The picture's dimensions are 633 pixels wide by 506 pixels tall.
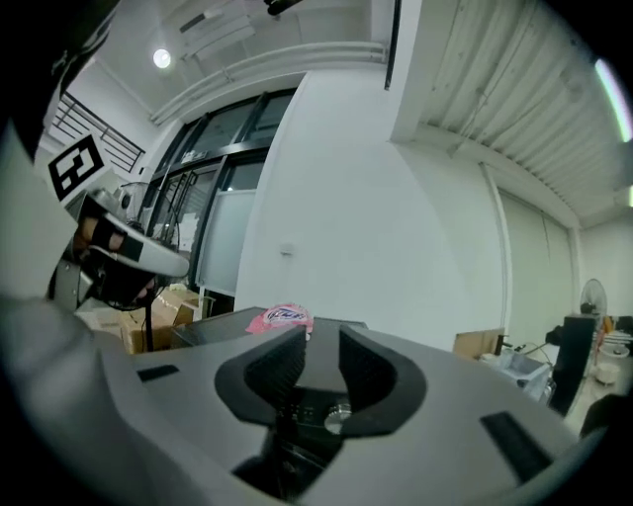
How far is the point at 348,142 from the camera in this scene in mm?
1176

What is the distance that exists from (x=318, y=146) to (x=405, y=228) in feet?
3.402

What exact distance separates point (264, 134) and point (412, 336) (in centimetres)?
302.3

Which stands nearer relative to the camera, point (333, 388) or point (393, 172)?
point (333, 388)

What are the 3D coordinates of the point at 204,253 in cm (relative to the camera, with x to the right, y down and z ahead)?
(-140.0, 1.2, 156.1)

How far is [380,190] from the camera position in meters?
1.057

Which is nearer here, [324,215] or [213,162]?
[324,215]

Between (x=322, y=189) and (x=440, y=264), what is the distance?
3.443 feet

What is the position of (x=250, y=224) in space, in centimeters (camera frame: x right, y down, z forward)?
(-55.6, -22.5, 114.1)

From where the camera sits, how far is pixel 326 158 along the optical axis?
1.168 m

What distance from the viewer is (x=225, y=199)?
1.662 metres

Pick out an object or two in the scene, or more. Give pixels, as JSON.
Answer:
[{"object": "dial", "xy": [336, 420]}]

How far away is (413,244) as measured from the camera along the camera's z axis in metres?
0.956

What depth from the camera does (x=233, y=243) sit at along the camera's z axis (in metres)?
1.519

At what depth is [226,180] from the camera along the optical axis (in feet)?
5.800

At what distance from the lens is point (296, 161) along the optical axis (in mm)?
1204

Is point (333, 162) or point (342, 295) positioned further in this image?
point (333, 162)

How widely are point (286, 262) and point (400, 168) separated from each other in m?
1.202
